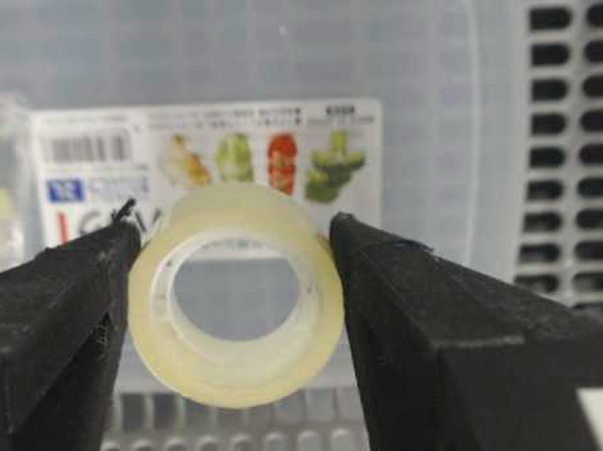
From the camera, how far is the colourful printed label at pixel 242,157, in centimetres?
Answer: ~27.4 cm
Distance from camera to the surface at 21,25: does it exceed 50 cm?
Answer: no
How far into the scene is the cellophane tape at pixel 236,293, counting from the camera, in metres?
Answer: ~0.291 m
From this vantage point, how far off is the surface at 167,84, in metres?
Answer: ~0.266 m
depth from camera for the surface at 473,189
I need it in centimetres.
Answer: ~28.2 cm
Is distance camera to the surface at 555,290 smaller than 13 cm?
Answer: no
